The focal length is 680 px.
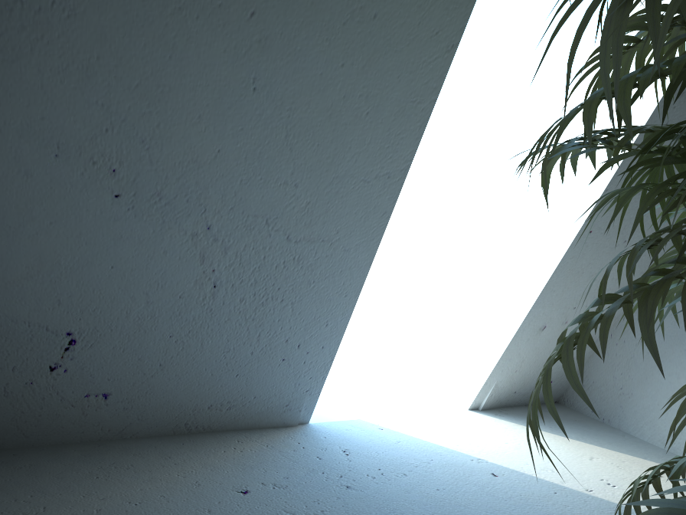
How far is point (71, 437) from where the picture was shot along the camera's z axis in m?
2.11

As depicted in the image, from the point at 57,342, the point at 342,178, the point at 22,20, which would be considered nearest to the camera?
the point at 22,20

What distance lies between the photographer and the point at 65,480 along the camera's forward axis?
1.86m

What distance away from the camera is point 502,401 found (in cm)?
272

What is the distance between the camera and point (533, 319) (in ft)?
7.81

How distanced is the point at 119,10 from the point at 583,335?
3.43ft

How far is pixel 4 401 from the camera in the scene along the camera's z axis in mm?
1917

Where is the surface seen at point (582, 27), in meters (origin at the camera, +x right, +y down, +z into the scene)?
(0.17, -0.16, 0.48)

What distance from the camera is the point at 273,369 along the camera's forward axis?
7.08ft

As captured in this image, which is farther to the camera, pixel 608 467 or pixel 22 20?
pixel 608 467

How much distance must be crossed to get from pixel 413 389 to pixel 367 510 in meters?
1.06

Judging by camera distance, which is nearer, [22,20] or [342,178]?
[22,20]

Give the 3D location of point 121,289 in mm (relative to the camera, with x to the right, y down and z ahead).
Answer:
(-572, 82, 1754)

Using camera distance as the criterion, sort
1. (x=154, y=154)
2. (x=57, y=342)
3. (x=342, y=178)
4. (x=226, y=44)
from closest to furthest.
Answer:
(x=226, y=44), (x=154, y=154), (x=342, y=178), (x=57, y=342)

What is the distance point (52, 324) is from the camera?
177 cm

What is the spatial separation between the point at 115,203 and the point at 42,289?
0.32m

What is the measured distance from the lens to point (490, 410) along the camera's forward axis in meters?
2.70

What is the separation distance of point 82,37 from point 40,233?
1.64 feet

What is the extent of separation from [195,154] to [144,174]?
4.9 inches

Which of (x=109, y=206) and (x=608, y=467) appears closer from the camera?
(x=109, y=206)

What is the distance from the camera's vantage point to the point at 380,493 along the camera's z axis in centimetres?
188

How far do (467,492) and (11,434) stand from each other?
1.34 meters

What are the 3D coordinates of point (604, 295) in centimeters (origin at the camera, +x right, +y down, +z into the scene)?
(26, 4, 68)
